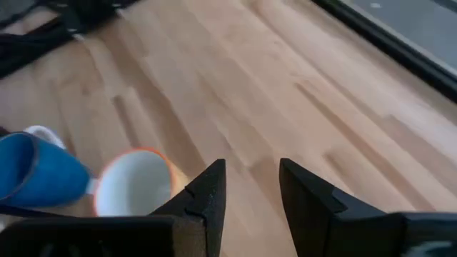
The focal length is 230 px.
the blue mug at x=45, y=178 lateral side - Left
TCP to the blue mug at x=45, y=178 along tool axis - 138 millimeters
